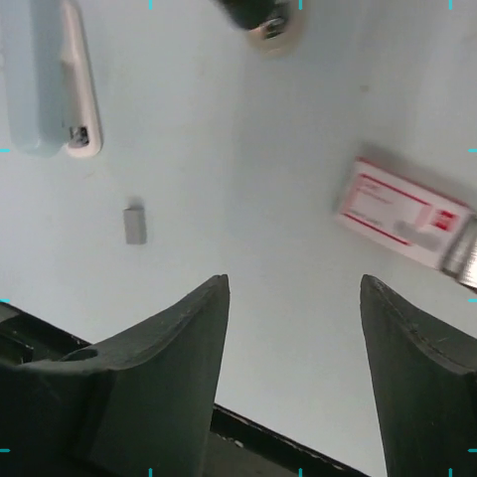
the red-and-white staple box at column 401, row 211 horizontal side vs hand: right
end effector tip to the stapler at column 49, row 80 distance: 21.8 centimeters
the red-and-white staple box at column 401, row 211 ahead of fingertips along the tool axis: 6.6 centimeters
